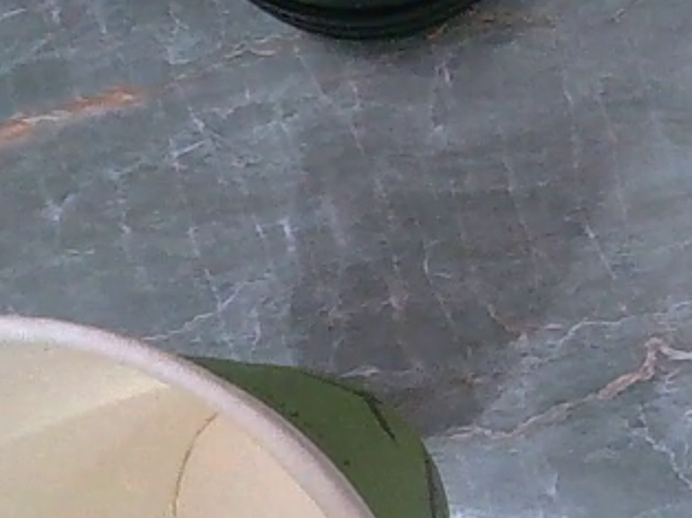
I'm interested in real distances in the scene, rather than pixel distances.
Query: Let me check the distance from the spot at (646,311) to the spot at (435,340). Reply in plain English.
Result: 5.6 centimeters
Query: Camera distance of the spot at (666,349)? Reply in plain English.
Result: Somewhere near 21.8 centimeters.
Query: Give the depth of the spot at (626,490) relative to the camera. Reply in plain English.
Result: About 22.4 centimeters.
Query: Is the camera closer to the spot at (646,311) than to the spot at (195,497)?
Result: No.
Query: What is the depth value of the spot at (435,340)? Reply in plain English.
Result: 23.1 centimeters from the camera.
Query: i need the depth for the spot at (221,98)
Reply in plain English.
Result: The camera is 23.8 centimeters from the spot at (221,98).
